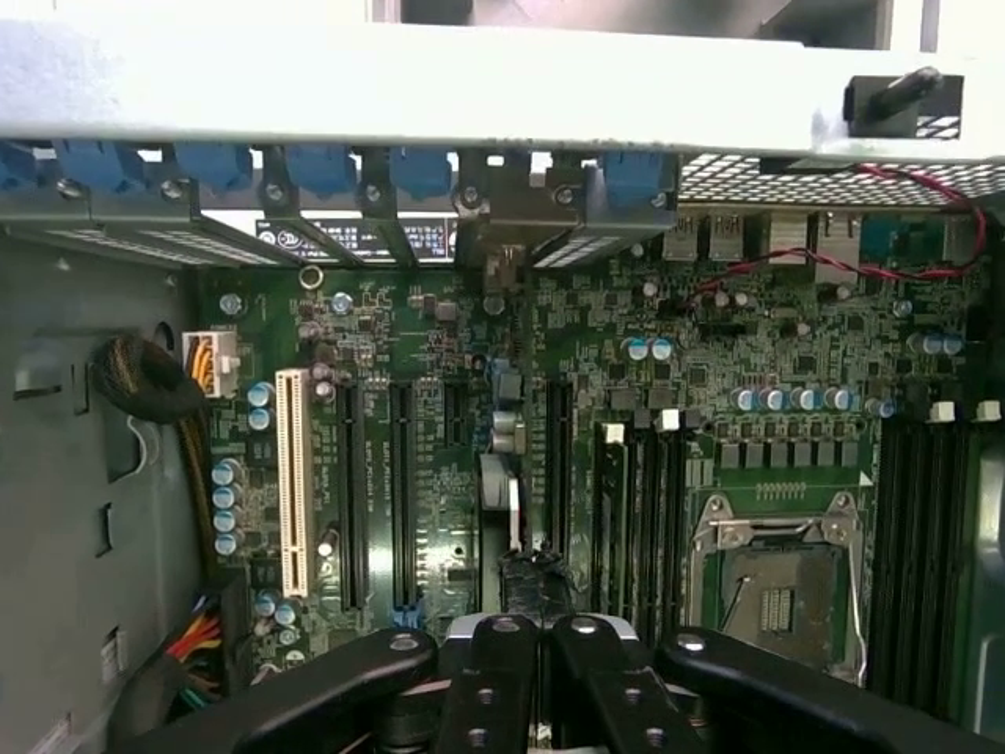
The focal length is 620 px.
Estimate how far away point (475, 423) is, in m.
0.244
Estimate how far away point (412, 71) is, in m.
0.089
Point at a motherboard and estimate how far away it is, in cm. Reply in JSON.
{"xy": [668, 432], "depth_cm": 24.5}
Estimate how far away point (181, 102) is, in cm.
8.7
